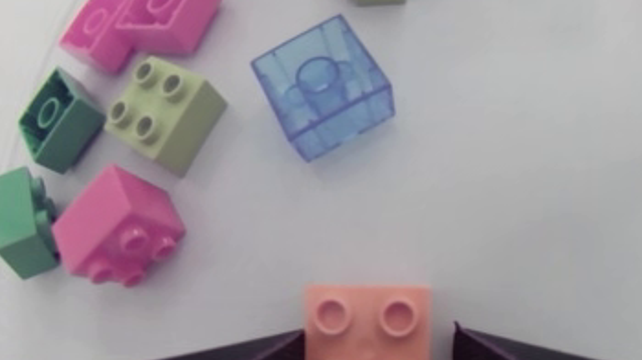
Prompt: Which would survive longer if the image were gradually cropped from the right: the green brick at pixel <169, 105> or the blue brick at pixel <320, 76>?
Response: The green brick

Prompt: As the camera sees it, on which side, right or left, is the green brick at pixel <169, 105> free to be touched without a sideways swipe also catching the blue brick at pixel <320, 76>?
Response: Left

